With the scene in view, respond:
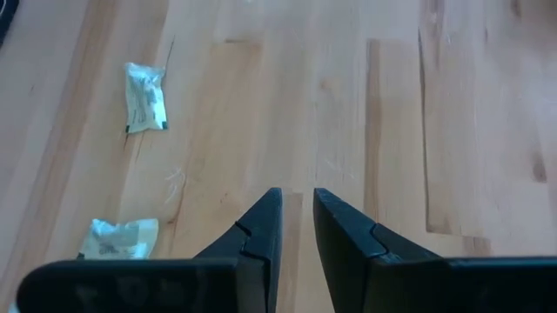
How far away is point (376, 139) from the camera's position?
21.4 centimetres

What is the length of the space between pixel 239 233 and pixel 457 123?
0.697ft

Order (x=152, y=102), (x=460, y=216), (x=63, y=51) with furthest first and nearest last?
(x=63, y=51) > (x=152, y=102) > (x=460, y=216)

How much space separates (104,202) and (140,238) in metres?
0.044

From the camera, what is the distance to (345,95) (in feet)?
0.736

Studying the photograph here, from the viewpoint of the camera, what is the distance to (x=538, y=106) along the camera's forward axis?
0.217 m

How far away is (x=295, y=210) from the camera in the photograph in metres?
0.201

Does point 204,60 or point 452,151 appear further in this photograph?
point 204,60

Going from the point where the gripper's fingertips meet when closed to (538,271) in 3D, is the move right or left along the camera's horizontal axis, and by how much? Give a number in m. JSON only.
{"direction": "right", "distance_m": 0.022}

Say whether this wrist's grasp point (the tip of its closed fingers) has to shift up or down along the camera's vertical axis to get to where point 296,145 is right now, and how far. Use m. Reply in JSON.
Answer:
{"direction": "up", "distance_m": 0.026}

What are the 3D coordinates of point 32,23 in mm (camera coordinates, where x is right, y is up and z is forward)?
(-219, 118, 252)

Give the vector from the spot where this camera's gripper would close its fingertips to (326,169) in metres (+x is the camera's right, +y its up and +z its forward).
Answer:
(0.027, 0.008, 0.100)

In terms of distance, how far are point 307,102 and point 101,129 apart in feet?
0.539

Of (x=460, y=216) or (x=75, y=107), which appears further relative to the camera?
(x=75, y=107)

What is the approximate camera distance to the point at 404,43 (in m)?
0.236

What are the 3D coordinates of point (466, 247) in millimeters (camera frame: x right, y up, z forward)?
(130, -63, 191)

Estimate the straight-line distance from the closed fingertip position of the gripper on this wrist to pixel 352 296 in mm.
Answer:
43

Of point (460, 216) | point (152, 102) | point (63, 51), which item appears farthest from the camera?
point (63, 51)

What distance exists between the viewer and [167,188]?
0.683 ft

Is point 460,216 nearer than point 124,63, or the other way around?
point 460,216

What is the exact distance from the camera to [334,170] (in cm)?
20.8

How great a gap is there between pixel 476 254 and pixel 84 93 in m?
0.319

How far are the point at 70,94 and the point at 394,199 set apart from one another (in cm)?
26.9

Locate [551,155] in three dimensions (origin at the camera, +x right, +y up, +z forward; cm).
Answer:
(20.2, 0.0, 20.7)

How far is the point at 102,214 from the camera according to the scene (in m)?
0.204

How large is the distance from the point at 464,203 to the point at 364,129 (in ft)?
0.286

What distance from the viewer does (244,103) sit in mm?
225
